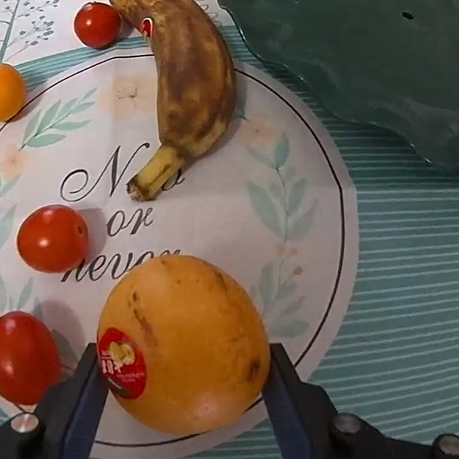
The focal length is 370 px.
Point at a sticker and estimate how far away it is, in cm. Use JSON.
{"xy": [121, 358], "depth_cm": 9.1}
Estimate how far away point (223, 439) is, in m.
0.130
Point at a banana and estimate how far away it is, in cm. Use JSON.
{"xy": [195, 66], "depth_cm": 14.0}
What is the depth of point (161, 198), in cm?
15.8
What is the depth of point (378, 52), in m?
0.156
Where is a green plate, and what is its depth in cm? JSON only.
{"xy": [400, 34], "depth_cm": 15.9}
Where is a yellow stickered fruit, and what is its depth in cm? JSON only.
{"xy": [181, 337], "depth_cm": 8.8}
